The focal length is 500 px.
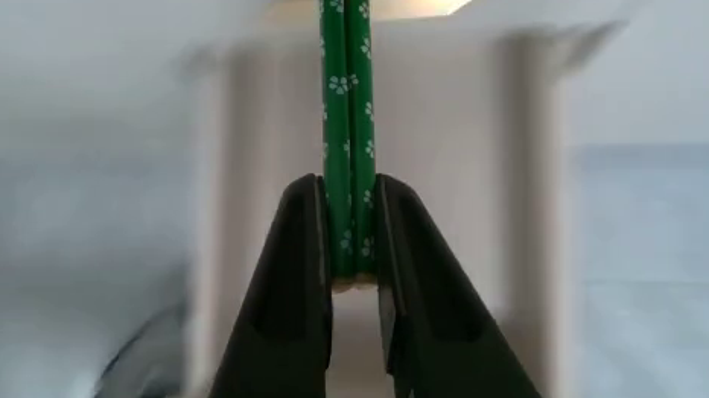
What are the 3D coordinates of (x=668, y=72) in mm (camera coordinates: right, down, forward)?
(313, -128, 526)

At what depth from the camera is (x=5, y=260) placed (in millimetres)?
1034

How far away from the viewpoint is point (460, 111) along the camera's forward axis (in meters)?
0.610

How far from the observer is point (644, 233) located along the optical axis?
0.891 meters

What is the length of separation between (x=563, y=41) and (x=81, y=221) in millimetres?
984

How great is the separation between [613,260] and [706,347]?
191 mm

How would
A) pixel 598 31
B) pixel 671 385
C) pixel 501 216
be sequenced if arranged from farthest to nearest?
pixel 671 385, pixel 501 216, pixel 598 31

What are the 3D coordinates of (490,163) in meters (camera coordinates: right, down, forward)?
(0.160, -0.043, 0.610)

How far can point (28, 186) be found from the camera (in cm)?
104.9

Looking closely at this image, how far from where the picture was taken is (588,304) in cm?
88.1

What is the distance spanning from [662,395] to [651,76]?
1.923 ft

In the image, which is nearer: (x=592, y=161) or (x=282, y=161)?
(x=282, y=161)

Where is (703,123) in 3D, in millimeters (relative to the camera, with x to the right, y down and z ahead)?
(482, -105, 733)

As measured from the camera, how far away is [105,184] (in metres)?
1.030

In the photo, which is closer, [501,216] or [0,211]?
[501,216]

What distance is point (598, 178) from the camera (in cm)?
91.3

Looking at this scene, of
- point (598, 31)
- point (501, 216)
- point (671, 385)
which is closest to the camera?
point (598, 31)

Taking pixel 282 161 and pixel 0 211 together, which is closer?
pixel 282 161

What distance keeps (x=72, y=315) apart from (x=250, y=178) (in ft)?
2.158

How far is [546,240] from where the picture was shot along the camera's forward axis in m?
0.454

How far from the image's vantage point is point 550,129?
46.2 cm

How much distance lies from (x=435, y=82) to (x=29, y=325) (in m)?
0.988

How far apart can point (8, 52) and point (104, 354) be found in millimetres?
770
